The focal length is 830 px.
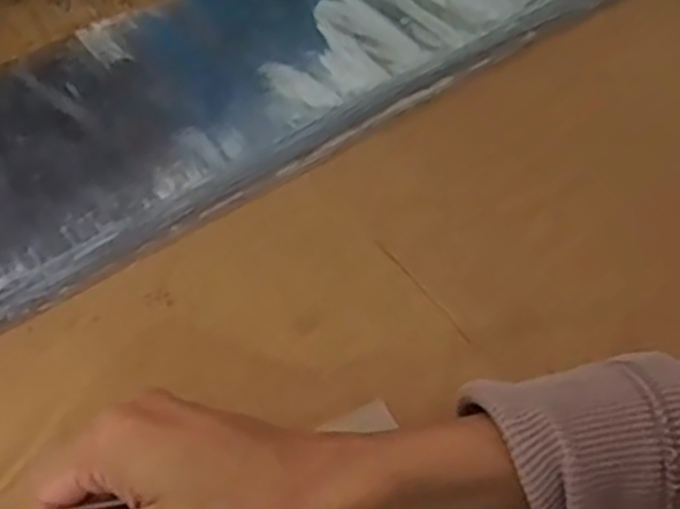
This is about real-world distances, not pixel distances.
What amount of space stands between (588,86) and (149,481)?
0.382 m

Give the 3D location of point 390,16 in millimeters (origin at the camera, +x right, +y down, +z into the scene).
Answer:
(30, -145, 502)

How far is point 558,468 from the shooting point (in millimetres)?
290

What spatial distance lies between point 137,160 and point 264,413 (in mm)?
151

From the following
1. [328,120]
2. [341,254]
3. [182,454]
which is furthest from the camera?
[328,120]

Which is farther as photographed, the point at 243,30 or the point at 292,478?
the point at 243,30

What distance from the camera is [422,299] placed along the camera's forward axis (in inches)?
15.57

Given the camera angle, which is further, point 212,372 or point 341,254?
point 341,254

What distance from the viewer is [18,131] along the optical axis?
1.402 feet

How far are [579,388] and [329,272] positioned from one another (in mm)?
134

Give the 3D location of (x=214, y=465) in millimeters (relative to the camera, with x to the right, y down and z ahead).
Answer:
(-41, 69, 270)

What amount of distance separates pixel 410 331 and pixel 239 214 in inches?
4.07

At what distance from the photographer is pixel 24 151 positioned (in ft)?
1.375

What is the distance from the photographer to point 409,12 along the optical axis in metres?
0.501

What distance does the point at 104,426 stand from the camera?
27.5cm

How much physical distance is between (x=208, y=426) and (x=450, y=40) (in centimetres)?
29.2

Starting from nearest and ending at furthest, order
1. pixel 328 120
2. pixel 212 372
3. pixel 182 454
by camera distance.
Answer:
1. pixel 182 454
2. pixel 212 372
3. pixel 328 120

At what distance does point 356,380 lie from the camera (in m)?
0.367

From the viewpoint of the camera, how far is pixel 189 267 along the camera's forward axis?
15.32 inches

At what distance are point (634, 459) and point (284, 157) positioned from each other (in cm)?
22.6

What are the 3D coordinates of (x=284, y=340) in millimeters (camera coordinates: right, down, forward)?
(-26, 39, 376)

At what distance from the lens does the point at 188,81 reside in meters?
0.462
